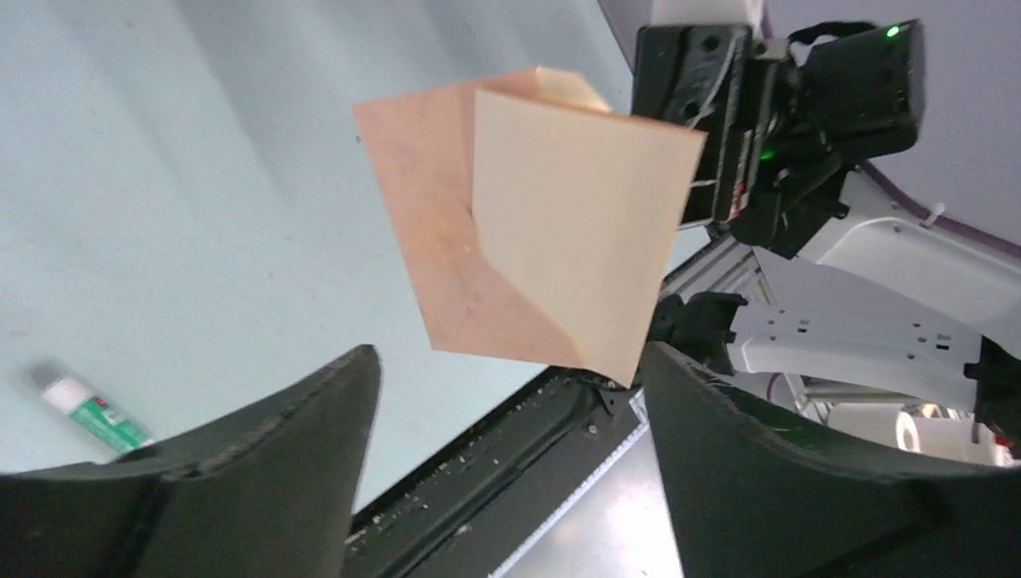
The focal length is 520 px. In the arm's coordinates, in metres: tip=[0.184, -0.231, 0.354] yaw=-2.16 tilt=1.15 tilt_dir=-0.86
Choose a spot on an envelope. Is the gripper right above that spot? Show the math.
Envelope: at (533, 181)
Where the gripper would land: (296, 384)
Offset right in the picture ≈ 0.048 m
Offset up in the picture ≈ 0.086 m
Picture right, in the arm's axes = (cos(yaw), sin(yaw)) = (cos(-2.16), sin(-2.16)) = (-0.556, -0.831)
Picture up, in the arm's axes = (-sin(yaw), cos(yaw)) = (0.831, -0.556)
Move = offset right × picture right + offset up × picture up = 0.048 × (-0.556, -0.831) + 0.086 × (0.831, -0.556) = (0.045, -0.088) m
Goal = tip + move = (0.184, -0.231) + (0.045, -0.088) = (0.229, -0.319) m
Distance to move = √(0.045² + (-0.088)²) = 0.099 m
Lined up (within 0.02 m)? 0.099 ≥ 0.02, so no
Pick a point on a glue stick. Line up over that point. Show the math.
Glue stick: at (69, 394)
Where the gripper would land: (296, 384)
Offset right in the picture ≈ -0.150 m
Offset up in the picture ≈ -0.009 m
Picture right, in the arm's axes = (cos(yaw), sin(yaw)) = (cos(-2.16), sin(-2.16)) = (-0.556, -0.831)
Picture up, in the arm's axes = (-sin(yaw), cos(yaw)) = (0.831, -0.556)
Move = offset right × picture right + offset up × picture up = -0.150 × (-0.556, -0.831) + (-0.009) × (0.831, -0.556) = (0.076, 0.130) m
Goal = tip + move = (0.184, -0.231) + (0.076, 0.130) = (0.260, -0.101) m
Distance to move = √(0.076² + 0.130²) = 0.151 m
Lined up before the move (within 0.02 m)? 0.151 ≥ 0.02, so no
